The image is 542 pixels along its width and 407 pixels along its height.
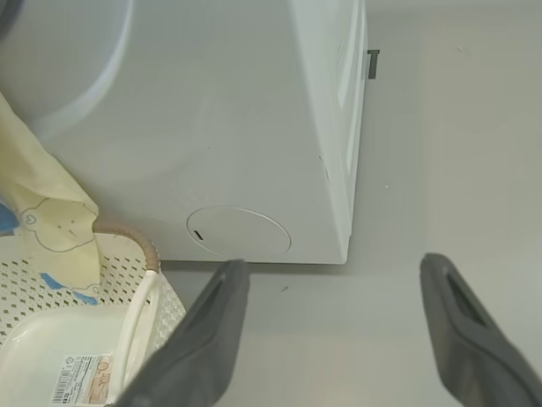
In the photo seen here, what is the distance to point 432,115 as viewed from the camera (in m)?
0.62

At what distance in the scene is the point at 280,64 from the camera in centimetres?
28.1

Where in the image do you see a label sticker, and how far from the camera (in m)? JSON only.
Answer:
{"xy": [82, 377], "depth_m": 0.508}

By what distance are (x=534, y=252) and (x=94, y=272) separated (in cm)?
47.9

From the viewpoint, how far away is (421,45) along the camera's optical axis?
723mm

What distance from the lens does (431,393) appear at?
1.315ft

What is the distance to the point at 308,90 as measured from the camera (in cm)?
29.5

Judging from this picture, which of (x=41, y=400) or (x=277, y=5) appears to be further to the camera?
(x=41, y=400)

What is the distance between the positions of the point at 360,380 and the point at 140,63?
0.34m

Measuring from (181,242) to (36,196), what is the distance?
14.6 centimetres

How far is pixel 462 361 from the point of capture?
2.97 inches

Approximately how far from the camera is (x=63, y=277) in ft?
1.56

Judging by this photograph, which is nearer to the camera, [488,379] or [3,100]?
[488,379]

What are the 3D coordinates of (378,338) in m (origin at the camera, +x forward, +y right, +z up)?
(0.447, 0.113, -0.143)

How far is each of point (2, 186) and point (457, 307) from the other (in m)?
0.42

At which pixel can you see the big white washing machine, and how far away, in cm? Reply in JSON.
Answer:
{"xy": [231, 72], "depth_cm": 29.4}

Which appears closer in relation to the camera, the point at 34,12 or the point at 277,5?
the point at 277,5

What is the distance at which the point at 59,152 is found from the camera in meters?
0.40

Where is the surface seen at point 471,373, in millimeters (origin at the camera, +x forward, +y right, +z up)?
(72, 35, -30)
